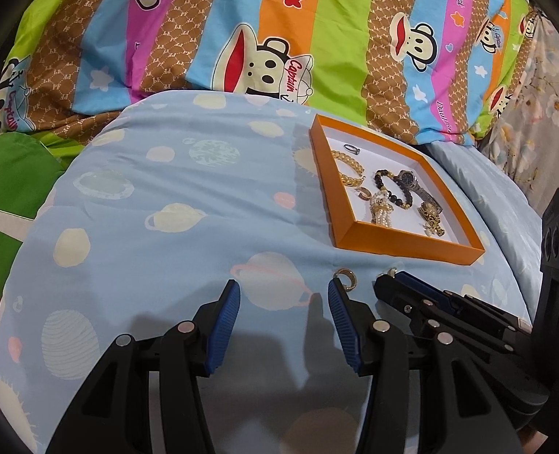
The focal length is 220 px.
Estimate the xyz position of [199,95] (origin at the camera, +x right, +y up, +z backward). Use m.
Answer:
(-0.131, 0.213, -0.303)

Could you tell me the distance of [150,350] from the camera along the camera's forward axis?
66 millimetres

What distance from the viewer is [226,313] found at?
93 millimetres

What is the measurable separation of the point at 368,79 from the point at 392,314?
0.521 m

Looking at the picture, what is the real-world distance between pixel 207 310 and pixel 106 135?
24.4 cm

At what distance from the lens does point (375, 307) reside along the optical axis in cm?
14.3

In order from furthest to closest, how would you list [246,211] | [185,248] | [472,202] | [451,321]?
[472,202] > [246,211] > [185,248] > [451,321]

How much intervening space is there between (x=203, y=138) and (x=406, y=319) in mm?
259

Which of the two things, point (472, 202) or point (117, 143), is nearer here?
point (117, 143)

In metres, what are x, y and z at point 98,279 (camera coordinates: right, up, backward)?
(-0.113, -0.033, -0.103)

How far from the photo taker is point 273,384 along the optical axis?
0.318 ft

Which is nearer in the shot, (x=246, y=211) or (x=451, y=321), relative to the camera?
(x=451, y=321)

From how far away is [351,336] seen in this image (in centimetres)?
7.7

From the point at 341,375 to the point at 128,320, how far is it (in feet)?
0.413

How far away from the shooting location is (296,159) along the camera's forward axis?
23.7 cm

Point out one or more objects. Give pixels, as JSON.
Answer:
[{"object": "hoop earring", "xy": [346, 277]}, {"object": "green cloth", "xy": [17, 178]}]

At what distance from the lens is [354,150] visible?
0.297m

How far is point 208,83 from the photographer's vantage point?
361 millimetres
